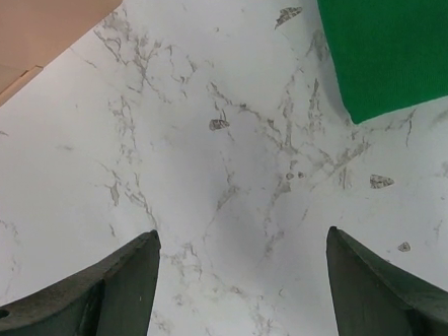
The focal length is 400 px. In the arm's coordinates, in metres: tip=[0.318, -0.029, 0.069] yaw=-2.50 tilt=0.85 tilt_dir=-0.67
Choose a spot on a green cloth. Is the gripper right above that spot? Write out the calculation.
Green cloth: pixel (426, 22)
Going straight down, the gripper lands at: (273, 220)
Error right in the image ≈ 0.067 m
Error up in the image ≈ 0.087 m
Image right, in the arm's axes = (cos(yaw), sin(yaw)) = (cos(-2.50), sin(-2.50)) = (-0.801, -0.598)
Image up, in the arm's axes = (-sin(yaw), cos(yaw)) = (0.598, -0.801)
Move = error right × image right + error up × image up = 0.067 × (-0.801, -0.598) + 0.087 × (0.598, -0.801) = (-0.002, -0.110) m
Goal = tip + move = (0.318, -0.029) + (-0.002, -0.110) = (0.316, -0.139) m
Distance to move = √((-0.002)² + (-0.110)²) = 0.110 m
Lined up (within 0.02 m)? 0.110 ≥ 0.02, so no
